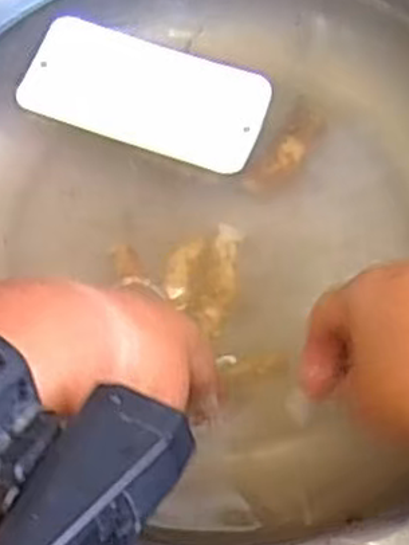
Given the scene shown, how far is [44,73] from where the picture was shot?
51.8 centimetres

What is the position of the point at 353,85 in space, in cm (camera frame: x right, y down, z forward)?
(8.7, -10.9, 55.5)

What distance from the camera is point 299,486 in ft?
1.593

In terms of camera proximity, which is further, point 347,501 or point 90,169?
point 90,169

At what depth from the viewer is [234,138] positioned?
0.508 metres

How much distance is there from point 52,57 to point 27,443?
0.319 m

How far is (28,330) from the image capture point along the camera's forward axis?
27.9 centimetres

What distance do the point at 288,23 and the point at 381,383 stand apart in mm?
281

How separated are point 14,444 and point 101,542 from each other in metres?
0.038

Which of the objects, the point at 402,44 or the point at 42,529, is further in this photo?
the point at 402,44

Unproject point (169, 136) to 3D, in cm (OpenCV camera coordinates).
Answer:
(-2.0, -7.5, 51.0)

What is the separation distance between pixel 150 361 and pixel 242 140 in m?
0.210

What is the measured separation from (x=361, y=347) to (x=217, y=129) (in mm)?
192

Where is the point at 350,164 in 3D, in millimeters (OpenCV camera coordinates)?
(86, -63, 548)

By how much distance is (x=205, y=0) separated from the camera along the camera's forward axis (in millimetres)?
557

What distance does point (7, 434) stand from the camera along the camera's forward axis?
0.855 feet

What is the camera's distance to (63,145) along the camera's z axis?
537 millimetres

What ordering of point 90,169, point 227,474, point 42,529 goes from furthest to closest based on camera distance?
point 90,169 → point 227,474 → point 42,529

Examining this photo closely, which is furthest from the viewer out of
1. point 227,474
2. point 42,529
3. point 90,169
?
point 90,169

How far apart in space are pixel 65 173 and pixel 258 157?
0.112m

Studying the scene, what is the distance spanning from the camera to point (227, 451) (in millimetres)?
480

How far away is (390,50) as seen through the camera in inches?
21.53
